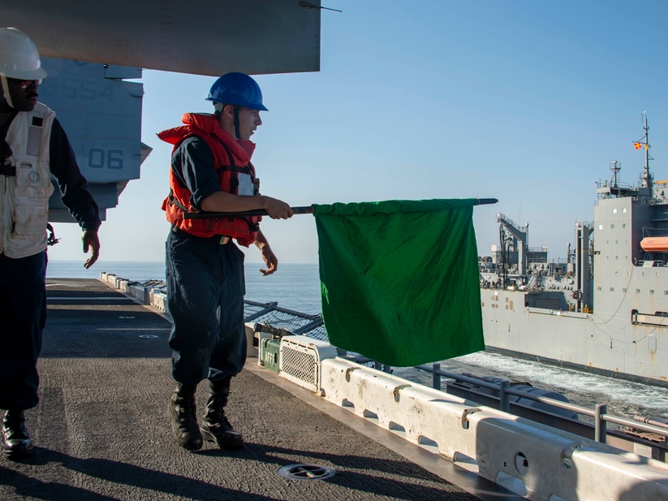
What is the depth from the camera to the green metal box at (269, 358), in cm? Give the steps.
Opposite edges: (276, 339), (276, 373)
Physical size across the view ≈ 32.0 cm
Size in pixels = 373 − 339 = 34 px
Focal length ≈ 560 px
Depth = focal length × physical size / size in pixels = 560 × 32.0 / 34 = 527.1 cm
